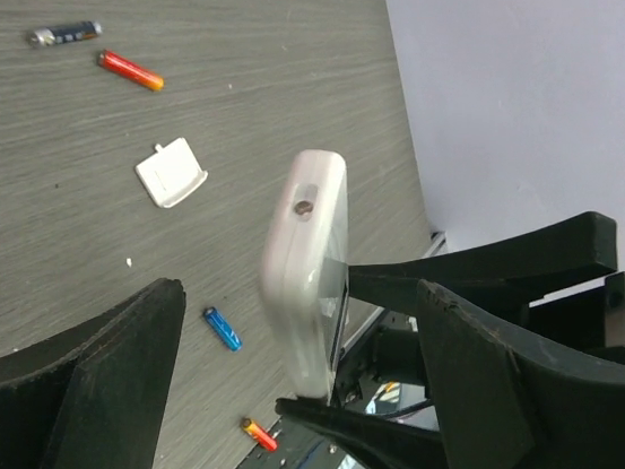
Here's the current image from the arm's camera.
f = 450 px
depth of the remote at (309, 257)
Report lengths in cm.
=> ~11.5cm.
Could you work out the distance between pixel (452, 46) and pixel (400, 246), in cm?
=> ~30.4cm.
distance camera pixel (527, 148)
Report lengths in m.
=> ~0.646m.
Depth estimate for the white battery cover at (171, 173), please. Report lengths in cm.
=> ~31.6cm.
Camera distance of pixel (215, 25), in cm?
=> ~36.1cm.
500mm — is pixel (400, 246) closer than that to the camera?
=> No.
